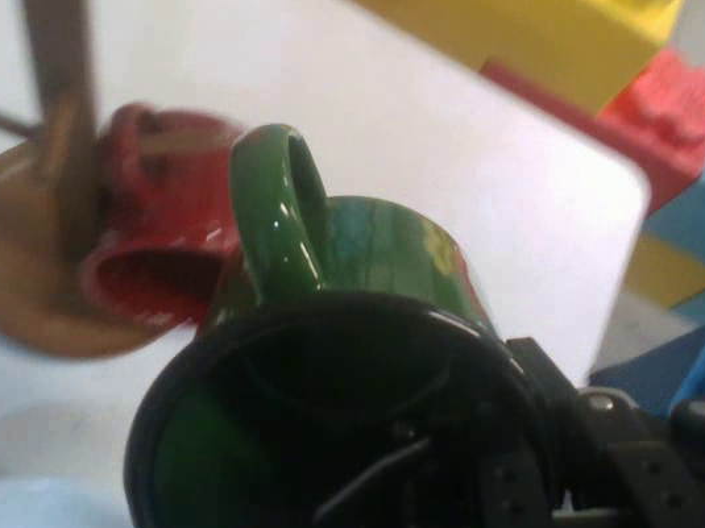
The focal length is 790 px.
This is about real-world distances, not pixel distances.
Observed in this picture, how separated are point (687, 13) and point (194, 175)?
5.870 feet

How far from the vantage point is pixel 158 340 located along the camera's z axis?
489mm

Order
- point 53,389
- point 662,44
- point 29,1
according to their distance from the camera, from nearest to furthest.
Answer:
point 29,1
point 53,389
point 662,44

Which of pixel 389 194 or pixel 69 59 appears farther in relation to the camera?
pixel 389 194

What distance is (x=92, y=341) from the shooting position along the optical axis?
471 millimetres

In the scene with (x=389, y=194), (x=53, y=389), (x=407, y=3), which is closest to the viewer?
(x=53, y=389)

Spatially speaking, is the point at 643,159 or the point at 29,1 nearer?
the point at 29,1

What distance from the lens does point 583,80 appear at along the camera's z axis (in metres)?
0.967

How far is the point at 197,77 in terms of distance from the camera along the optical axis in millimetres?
576

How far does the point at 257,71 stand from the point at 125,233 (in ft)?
0.796

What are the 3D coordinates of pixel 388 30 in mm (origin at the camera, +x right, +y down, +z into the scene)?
(29, -189, 641)

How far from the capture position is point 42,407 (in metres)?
0.459

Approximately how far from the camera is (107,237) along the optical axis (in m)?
0.402

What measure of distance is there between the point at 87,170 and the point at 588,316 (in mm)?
366

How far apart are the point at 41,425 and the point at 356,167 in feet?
0.880

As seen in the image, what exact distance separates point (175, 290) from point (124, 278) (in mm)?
35

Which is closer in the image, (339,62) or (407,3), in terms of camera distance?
(339,62)

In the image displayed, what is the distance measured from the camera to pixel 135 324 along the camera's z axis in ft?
1.580

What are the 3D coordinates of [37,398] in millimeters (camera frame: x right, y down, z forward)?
(-178, 76, 460)

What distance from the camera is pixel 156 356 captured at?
48.5cm

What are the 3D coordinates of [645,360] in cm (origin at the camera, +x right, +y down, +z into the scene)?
(46.3, 15.2, 126.4)

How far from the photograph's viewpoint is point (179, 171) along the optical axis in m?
0.394

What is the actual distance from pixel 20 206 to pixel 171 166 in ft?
0.477
